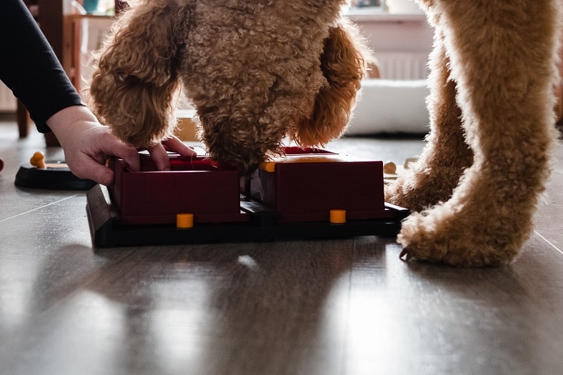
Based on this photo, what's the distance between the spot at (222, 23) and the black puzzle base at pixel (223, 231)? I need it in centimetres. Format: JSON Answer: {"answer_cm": 20}
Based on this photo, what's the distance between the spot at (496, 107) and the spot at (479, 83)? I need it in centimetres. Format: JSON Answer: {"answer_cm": 3}
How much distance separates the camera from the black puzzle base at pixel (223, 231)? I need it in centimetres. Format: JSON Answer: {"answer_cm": 95}
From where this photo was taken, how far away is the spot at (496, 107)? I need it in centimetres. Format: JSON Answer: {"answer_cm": 88}
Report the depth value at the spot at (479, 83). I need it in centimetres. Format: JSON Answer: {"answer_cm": 89}
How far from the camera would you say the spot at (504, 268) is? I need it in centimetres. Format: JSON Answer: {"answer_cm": 87}
